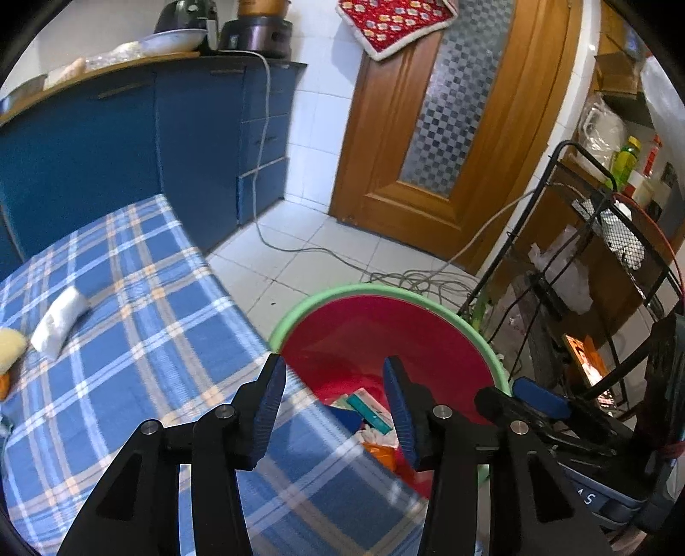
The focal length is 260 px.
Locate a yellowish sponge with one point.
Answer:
[8,347]

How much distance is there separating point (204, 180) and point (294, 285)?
0.529m

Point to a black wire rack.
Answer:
[626,218]

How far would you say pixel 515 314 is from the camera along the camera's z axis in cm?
47.5

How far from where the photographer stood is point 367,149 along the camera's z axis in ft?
3.414

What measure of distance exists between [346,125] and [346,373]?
3.487 feet

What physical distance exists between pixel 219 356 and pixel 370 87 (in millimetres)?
1130

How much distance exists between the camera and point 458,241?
1198mm

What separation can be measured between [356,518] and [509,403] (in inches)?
4.57

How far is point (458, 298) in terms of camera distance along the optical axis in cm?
114.2

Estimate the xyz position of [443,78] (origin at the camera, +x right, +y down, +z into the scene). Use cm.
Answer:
(43.1, -85.6, 73.1)

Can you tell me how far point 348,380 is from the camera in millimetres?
430

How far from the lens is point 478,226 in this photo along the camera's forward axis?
3.675 ft

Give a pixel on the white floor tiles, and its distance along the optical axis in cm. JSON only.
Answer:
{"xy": [299, 239], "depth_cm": 121.5}

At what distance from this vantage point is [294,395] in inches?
6.74

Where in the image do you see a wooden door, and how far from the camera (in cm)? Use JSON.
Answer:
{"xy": [450, 107], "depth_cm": 81.1}

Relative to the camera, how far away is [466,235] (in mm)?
1170

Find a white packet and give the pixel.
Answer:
(59,321)

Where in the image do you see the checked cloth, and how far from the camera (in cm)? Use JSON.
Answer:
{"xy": [128, 299], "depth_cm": 19.2}

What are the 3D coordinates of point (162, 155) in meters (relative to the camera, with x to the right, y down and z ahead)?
(-0.499, -0.394, 0.564)

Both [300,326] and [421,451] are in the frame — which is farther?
[300,326]

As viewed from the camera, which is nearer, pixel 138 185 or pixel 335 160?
pixel 138 185

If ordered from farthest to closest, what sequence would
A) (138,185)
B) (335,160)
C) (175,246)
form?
(335,160) → (138,185) → (175,246)
